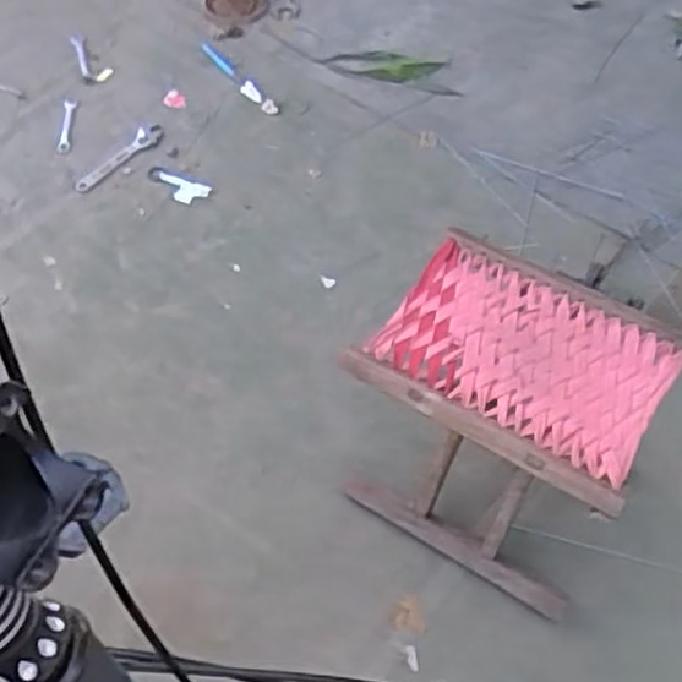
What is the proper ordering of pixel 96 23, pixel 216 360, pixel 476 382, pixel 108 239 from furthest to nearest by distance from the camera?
pixel 96 23
pixel 108 239
pixel 216 360
pixel 476 382

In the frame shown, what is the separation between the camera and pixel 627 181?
4.402 feet

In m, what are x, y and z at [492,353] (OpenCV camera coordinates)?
(0.159, 0.013, 0.890)

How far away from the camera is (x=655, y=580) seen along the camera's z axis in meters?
1.020

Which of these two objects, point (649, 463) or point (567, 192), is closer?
point (649, 463)

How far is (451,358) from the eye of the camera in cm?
88.7

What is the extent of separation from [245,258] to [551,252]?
18.47 inches

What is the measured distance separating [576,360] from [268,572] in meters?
0.468

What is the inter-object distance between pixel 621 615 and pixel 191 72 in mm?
1161

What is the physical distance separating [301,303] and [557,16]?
28.89 inches

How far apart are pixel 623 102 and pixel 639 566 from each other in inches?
31.43

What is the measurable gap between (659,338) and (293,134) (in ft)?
2.518

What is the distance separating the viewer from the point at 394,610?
103.3 centimetres

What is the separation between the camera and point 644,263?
1.244 meters

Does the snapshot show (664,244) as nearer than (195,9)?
Yes

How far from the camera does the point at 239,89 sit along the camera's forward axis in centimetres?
153.3

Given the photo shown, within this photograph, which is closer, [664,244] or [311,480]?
[311,480]

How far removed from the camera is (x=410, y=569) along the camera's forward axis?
3.441 feet

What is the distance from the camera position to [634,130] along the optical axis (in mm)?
1392

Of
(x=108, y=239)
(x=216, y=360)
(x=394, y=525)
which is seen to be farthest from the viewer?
(x=108, y=239)

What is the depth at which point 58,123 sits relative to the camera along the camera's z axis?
1555 millimetres

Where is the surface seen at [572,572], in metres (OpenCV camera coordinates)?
(0.278, 0.278, 1.026)

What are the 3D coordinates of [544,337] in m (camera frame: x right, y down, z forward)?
(0.215, -0.004, 0.897)
